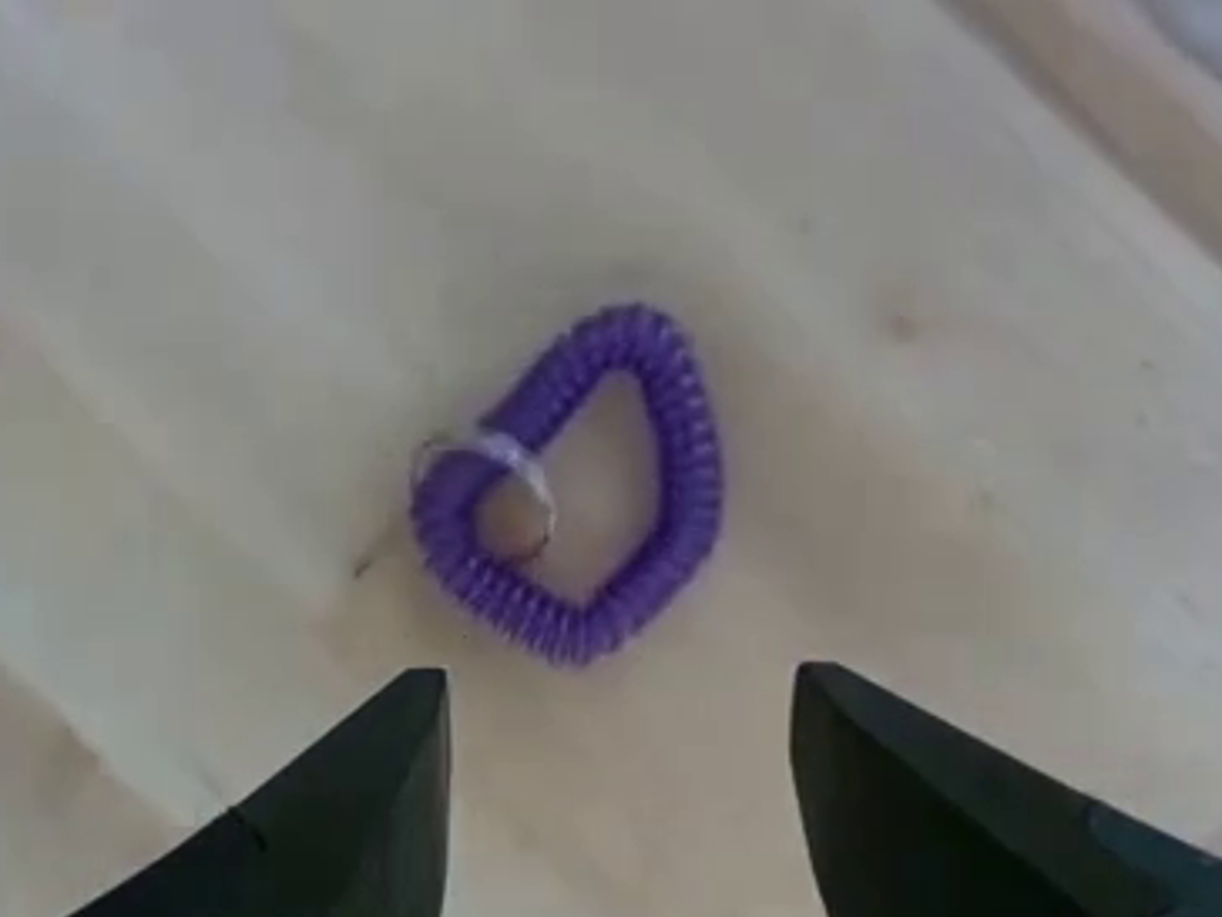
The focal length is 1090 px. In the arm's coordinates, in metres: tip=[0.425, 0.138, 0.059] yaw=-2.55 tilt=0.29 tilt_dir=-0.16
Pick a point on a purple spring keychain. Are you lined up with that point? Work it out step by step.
Purple spring keychain: pixel (575, 492)
Spot straight below the gripper: (696, 596)
Offset right in the picture ≈ -0.018 m
Offset up in the picture ≈ 0.016 m
Picture right, in the arm's axes = (cos(yaw), sin(yaw)) = (cos(-2.55), sin(-2.55)) = (-0.830, -0.558)
Picture up, in the arm's axes = (-sin(yaw), cos(yaw)) = (0.558, -0.830)
Move = offset right * picture right + offset up * picture up = -0.018 * (-0.830, -0.558) + 0.016 * (0.558, -0.830) = (0.024, -0.003) m
New position = tip + move = (0.425, 0.138) + (0.024, -0.003) = (0.449, 0.135) m
Length of the move = sqrt(0.024^2 + (-0.003)^2) = 0.024 m
Lined up (within 0.02 m)? 0.024 >= 0.02, so no
